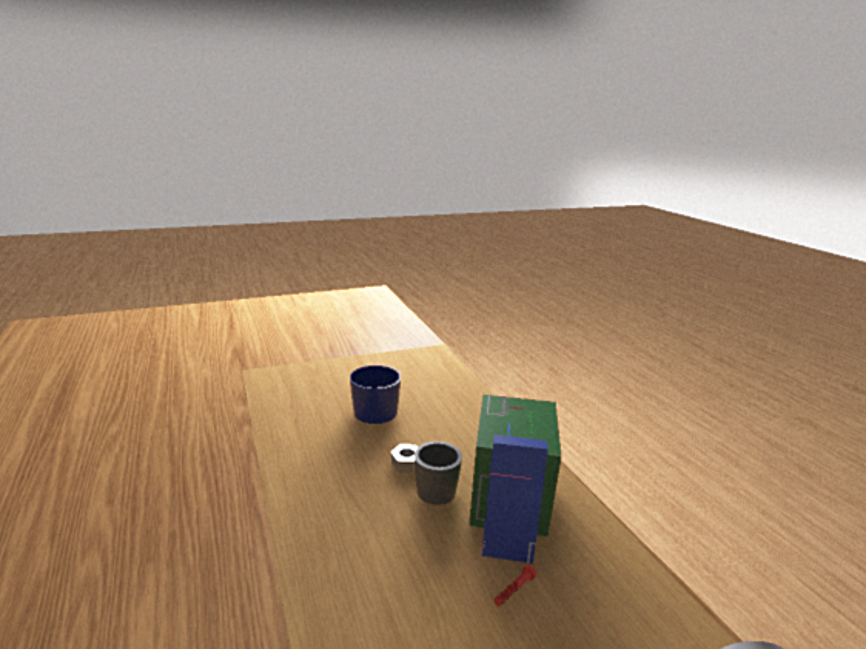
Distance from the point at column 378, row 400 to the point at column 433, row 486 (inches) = 7
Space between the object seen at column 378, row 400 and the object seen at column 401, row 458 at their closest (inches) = 3
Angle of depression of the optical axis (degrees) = 22
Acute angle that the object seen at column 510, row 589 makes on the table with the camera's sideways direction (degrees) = 46
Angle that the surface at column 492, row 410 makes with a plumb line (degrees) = 90
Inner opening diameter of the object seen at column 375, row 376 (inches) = 3
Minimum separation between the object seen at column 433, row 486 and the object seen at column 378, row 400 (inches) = 5
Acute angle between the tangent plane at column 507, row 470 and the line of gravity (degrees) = 13
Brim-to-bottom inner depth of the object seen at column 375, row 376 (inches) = 2
